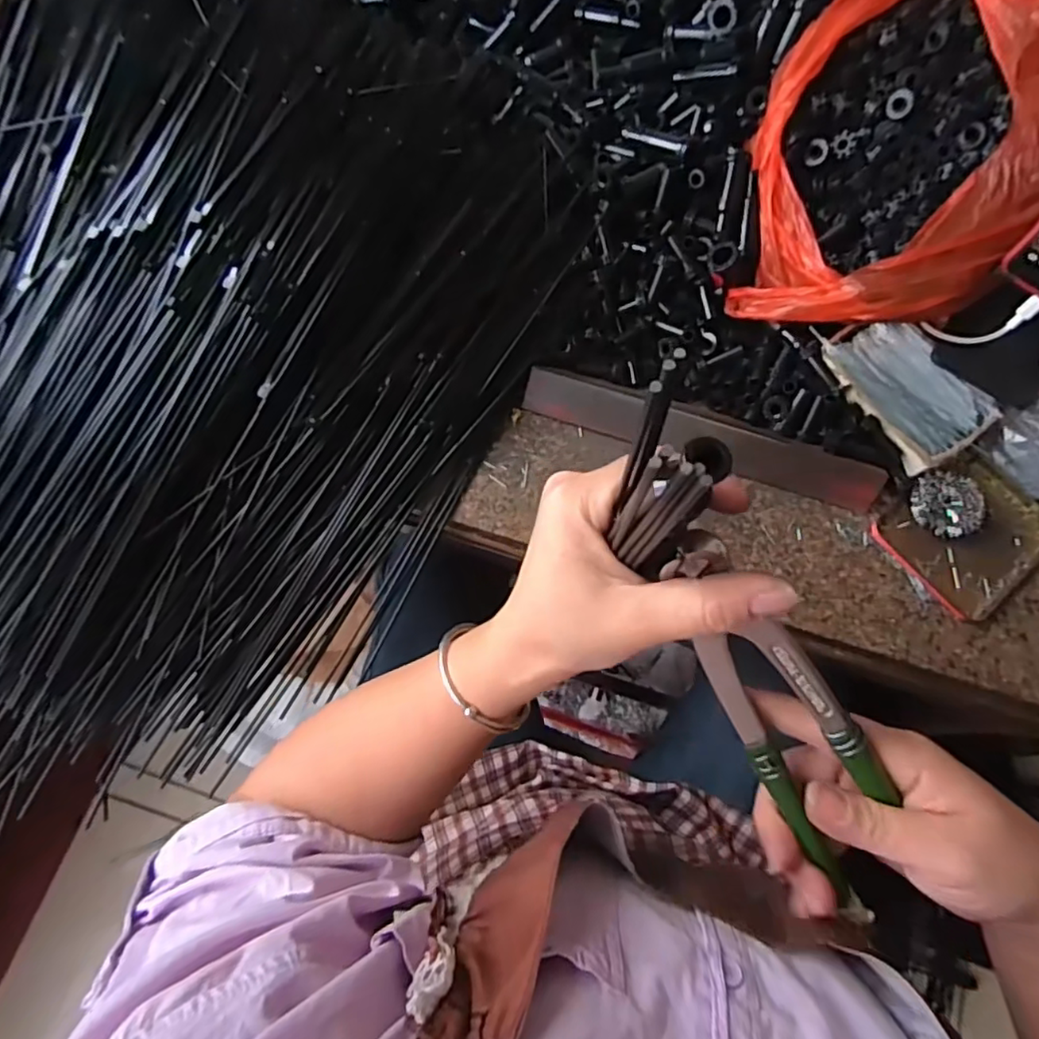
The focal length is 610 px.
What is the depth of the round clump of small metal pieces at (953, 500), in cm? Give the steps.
Edge pixels: (908, 506), (987, 506)
Real span ≈ 6.1 cm
Span in the image = 987 − 908 = 79 px
Distance = focal length × real span ÷ span in the image = 610 × 6.1 ÷ 79 = 47.1 cm
